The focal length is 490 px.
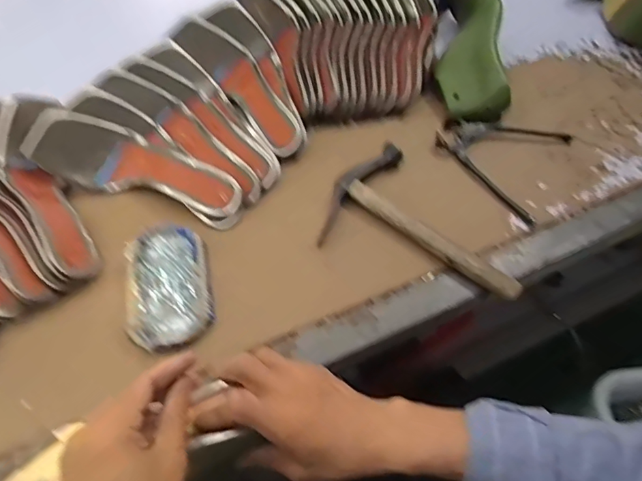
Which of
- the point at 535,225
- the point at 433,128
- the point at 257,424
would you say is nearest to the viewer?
the point at 257,424

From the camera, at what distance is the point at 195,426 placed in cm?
35.7

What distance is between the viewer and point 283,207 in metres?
0.567

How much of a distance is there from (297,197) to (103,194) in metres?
0.226

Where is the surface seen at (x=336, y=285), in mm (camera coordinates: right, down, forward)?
(17, 50, 533)

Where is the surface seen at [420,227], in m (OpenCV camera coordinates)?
(0.107, -0.014, 0.524)

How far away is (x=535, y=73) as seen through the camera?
2.251ft

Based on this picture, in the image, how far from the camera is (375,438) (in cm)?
35.6

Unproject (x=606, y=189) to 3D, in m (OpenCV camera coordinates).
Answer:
(0.333, -0.059, 0.568)

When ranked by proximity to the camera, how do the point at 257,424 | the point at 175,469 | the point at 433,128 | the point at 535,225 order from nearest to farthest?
the point at 175,469 → the point at 257,424 → the point at 535,225 → the point at 433,128

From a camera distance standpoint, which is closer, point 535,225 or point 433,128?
point 535,225

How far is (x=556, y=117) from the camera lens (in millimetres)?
636

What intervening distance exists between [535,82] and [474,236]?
0.285 meters

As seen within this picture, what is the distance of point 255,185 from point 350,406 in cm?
28.8

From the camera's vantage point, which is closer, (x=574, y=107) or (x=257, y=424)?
(x=257, y=424)

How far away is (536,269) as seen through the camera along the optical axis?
510 millimetres

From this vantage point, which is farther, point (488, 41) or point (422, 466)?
point (488, 41)

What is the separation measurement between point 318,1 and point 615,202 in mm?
467

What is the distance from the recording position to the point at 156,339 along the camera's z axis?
0.453 m

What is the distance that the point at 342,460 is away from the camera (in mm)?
349

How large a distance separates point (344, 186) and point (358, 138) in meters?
0.097

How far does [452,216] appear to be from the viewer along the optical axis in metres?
0.547

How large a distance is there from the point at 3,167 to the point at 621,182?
0.693 m
